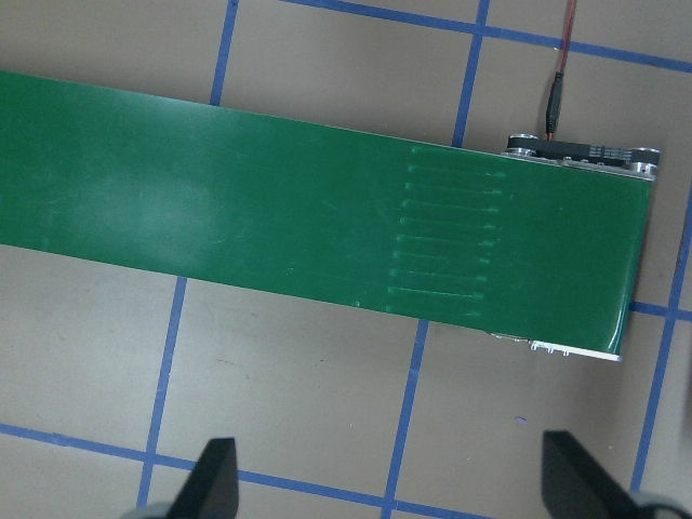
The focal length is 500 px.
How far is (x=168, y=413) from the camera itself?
503 mm

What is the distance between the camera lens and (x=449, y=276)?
1.399ft

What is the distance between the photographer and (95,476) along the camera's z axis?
507 mm

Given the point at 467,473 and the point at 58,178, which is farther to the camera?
the point at 467,473

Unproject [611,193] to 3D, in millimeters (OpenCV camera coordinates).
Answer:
(220, -56, 421)

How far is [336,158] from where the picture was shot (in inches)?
16.72

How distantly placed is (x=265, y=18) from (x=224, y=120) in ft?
0.445

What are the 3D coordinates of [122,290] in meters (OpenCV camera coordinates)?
(-0.227, 0.031, 0.500)

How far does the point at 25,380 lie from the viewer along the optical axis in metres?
0.504

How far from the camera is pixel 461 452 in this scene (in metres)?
0.500

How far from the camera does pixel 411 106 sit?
490mm

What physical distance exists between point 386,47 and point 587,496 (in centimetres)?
45.6

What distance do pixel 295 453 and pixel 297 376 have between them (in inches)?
3.07

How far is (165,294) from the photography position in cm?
49.9

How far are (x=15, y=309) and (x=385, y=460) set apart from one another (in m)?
0.402

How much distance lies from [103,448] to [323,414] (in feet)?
0.744

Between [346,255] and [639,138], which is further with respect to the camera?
[639,138]

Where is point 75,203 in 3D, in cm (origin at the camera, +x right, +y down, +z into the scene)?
(-23.6, -4.7, 42.9)

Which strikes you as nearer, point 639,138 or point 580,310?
point 580,310

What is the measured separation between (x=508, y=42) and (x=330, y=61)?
17.5cm

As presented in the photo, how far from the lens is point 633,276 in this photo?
1.398 feet
